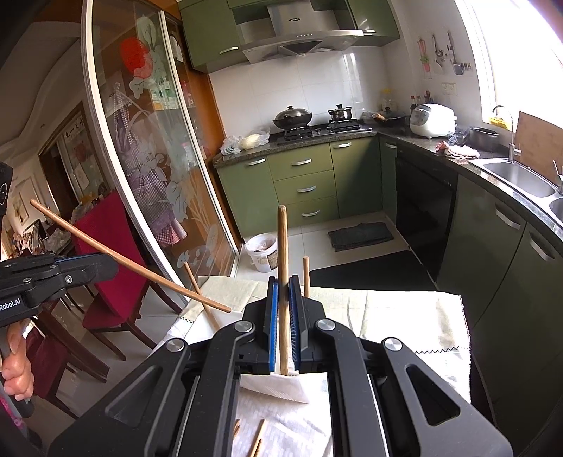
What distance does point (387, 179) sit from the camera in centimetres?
147.8

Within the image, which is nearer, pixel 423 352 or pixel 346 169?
pixel 423 352

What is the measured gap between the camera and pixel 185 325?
42.4cm

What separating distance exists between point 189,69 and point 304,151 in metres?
1.201

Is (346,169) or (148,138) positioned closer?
(148,138)

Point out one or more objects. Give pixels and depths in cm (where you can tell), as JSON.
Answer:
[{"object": "white container", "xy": [282, 384], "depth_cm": 17.7}, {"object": "red chair", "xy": [119, 291], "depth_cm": 86.3}, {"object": "upright wooden chopstick", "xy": [282, 246], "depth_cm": 14.0}, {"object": "glass sliding door", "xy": [147, 168]}]

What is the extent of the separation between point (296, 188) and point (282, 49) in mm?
1188

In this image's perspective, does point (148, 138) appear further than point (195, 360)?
Yes

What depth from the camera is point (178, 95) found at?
110.5 centimetres

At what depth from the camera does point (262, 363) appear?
0.215 ft

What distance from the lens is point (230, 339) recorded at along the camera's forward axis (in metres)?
0.071

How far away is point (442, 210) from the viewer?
832mm

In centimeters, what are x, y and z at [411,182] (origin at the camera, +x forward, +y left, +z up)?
(109.6, -78.7, 29.4)

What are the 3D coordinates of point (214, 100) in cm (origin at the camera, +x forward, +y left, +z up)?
(173.3, 62.2, 125.6)

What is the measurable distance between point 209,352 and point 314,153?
1.592 meters

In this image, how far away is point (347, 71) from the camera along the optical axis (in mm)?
1557

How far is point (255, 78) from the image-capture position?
5.373 ft

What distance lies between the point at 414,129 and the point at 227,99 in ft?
5.357
